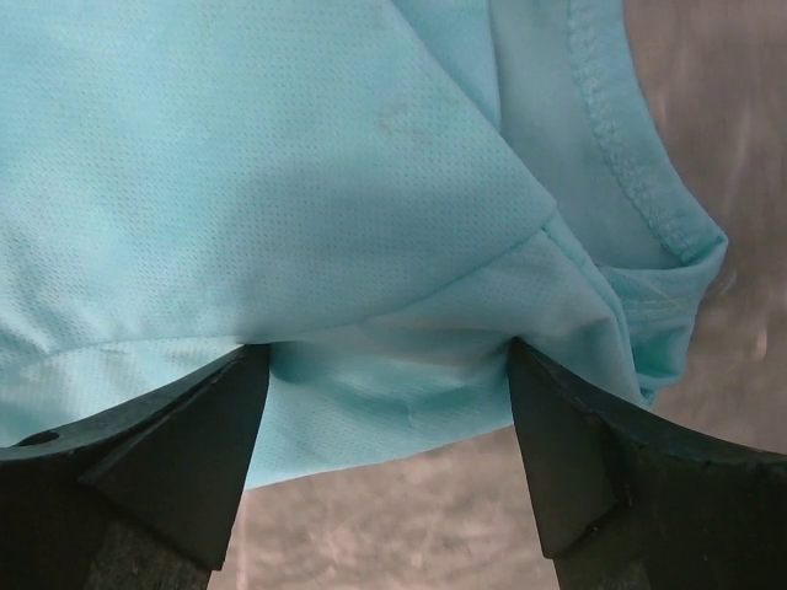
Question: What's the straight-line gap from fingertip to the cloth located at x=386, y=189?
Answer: Close to 5.4 cm.

